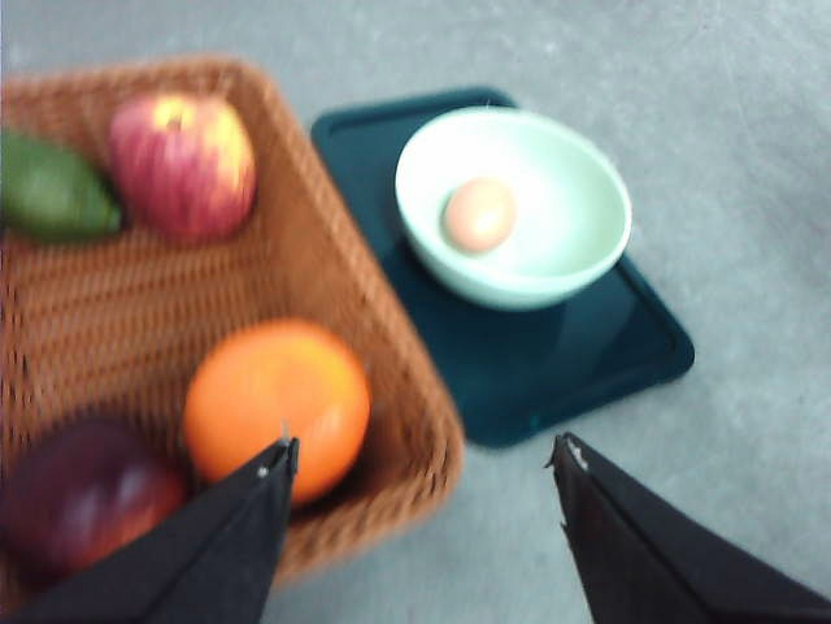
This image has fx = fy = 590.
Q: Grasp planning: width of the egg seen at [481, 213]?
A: 4.6 cm.
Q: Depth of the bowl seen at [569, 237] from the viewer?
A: 37.7 cm.
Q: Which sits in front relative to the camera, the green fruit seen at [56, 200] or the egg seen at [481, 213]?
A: The green fruit.
